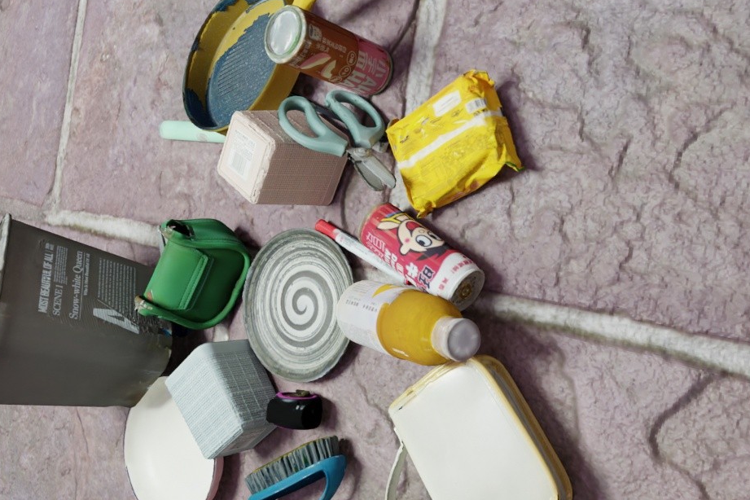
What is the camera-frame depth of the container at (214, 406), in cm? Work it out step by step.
Edge pixels: (198, 346), (253, 447)
True size parallel to the image plane: about 13.7 cm
Size in pixels = sqrt((253 - 198)^2 + (447 - 346)^2) = 115 px
Focal length: about 750 px
Depth = focal length * true size / size in pixels = 750 * 13.7 / 115 = 89.3 cm
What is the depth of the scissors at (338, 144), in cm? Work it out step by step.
Edge pixels: (278, 109), (395, 181)
True size parallel to the image plane: about 14.3 cm
Size in pixels = sqrt((395 - 278)^2 + (181 - 109)^2) = 137 px
Depth = focal length * true size / size in pixels = 750 * 14.3 / 137 = 78.3 cm
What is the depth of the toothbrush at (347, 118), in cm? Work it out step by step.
Edge pixels: (283, 129), (381, 116)
True size parallel to the image plane: about 11.4 cm
Size in pixels = sqrt((381 - 283)^2 + (129 - 116)^2) = 99 px
Depth = focal length * true size / size in pixels = 750 * 11.4 / 99 = 86.4 cm
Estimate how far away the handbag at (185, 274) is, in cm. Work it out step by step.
Edge pixels: (215, 219), (179, 325)
True size parallel to the image plane: about 13.8 cm
Size in pixels = sqrt((215 - 179)^2 + (325 - 219)^2) = 112 px
Depth = focal length * true size / size in pixels = 750 * 13.8 / 112 = 92.4 cm
